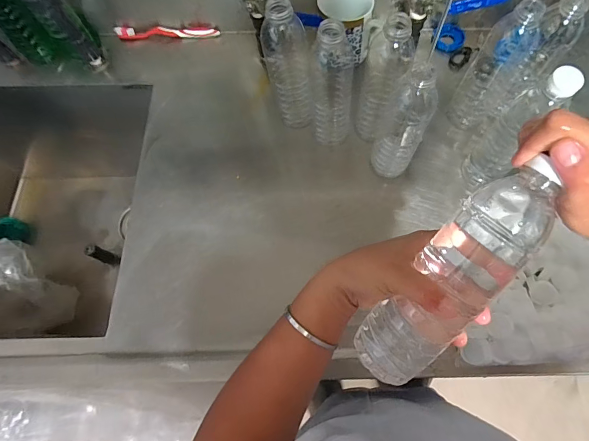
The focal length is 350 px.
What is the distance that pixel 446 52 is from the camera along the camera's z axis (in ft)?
2.034

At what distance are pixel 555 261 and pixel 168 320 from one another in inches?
21.03

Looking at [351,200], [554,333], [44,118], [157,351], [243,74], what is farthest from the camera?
[44,118]

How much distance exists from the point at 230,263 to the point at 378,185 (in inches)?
10.62

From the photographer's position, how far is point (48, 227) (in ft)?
3.131

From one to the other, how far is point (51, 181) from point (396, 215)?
926 mm

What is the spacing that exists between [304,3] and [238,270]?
1.493 feet

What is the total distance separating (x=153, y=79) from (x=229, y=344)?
0.488m

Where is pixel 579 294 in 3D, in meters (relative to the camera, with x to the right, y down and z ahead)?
(0.362, 0.094, 0.409)

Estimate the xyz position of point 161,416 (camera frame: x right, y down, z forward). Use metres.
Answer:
(-0.151, 0.225, 0.413)

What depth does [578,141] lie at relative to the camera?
196 millimetres

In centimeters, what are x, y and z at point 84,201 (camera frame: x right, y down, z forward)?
(-55.4, -5.2, 98.2)

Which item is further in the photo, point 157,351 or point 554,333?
point 157,351

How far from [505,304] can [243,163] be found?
0.437 metres

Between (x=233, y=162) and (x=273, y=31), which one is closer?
(x=273, y=31)

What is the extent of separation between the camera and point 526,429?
1.110 metres

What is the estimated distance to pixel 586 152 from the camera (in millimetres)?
194

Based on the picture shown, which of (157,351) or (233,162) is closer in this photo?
(157,351)

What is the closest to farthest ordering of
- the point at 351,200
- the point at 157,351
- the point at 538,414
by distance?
the point at 157,351
the point at 351,200
the point at 538,414

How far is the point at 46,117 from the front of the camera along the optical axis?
0.900m

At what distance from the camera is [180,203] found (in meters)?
0.554

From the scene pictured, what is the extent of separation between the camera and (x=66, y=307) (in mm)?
769

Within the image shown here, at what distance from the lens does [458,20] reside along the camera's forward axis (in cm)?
62.9
